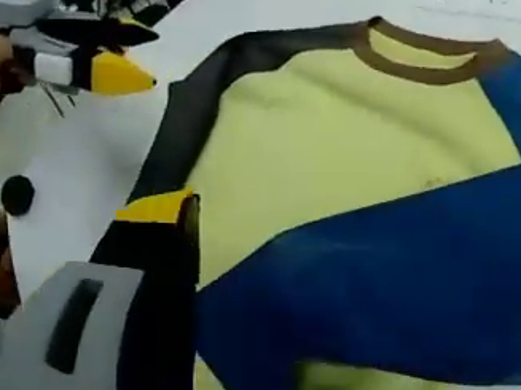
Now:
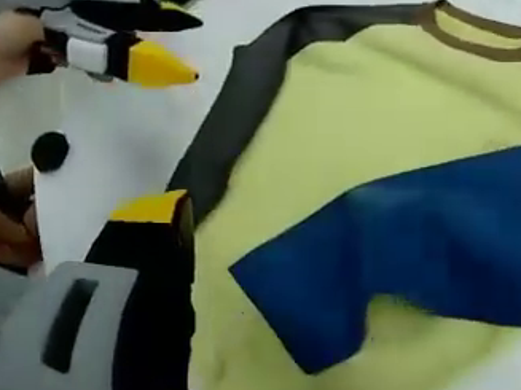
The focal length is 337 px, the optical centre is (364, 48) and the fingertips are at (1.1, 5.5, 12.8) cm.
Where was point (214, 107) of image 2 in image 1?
[152, 149]
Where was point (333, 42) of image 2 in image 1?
[265, 72]
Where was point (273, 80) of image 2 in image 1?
[206, 118]
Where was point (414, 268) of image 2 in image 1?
[346, 319]
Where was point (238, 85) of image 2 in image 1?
[173, 125]
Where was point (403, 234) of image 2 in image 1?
[334, 284]
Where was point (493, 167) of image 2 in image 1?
[429, 207]
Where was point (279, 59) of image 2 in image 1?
[212, 95]
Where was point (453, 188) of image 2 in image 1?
[386, 232]
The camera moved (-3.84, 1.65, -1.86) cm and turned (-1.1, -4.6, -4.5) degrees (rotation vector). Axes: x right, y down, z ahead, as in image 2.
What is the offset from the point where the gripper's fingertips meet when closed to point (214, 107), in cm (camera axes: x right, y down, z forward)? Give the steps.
In image 1: (152, 149)
Lens distortion: too large to triangulate
Estimated depth ≈ 30.1 cm
Right of the camera ≈ -14.6 cm
Down from the camera ≈ 5.7 cm
From the fingertips = (right, down, depth) - fingertips = (-14.6, 5.7, 30.1) - (1.1, 5.5, 12.8) = (-15.7, 0.2, 17.3) cm
Between the fingers? no
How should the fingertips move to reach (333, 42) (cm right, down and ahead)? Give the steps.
In image 1: (265, 72)
Lens distortion: too large to triangulate
Estimated depth ≈ 33.2 cm
Right of the camera = (x - centre x) · depth / focal length = (333 - 364) · 33.2 / 337 = -3.1 cm
Down from the camera = (y - centre y) · depth / focal length = (42 - 48) · 33.2 / 337 = -0.6 cm
From the fingertips = (right, down, depth) - fingertips = (-3.1, -0.6, 33.2) - (1.1, 5.5, 12.8) = (-4.2, -6.1, 20.4) cm
Between the fingers? no
